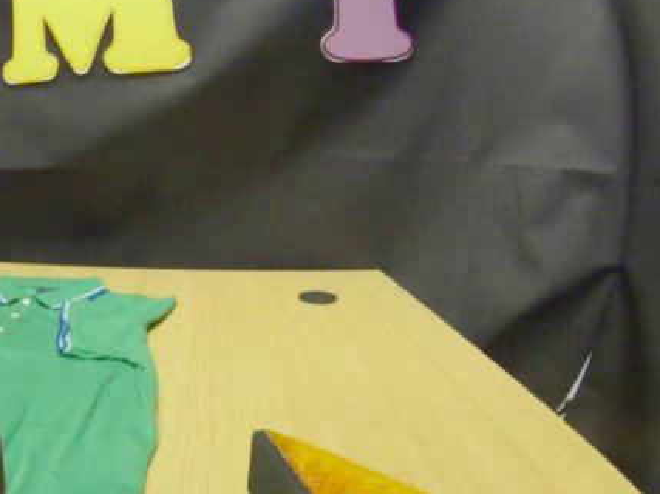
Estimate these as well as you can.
Tell me the distance from the viewpoint to the pale wooden table at x=370, y=429. (Unit: cm) No need to be exact. Leave out the unit.
38
Compute the norm of the vector from the point at x=445, y=341 to the pale wooden table at x=370, y=429. (Unit: cm) No need to be exact. Leave out the unit.
21
Tell which is farther away: the point at x=445, y=341 or the point at x=452, y=36.
point at x=452, y=36
distance from camera to the point at x=61, y=210, in cm? No need to be exact. Leave out the unit.
75
Which is farther from the spot the photo was taken from, the point at x=178, y=416 or the point at x=234, y=468?
point at x=178, y=416
How long would a straight line from the point at x=234, y=468 to the point at x=252, y=28 be, in cm? No need to be exact. Leave out the unit.
68
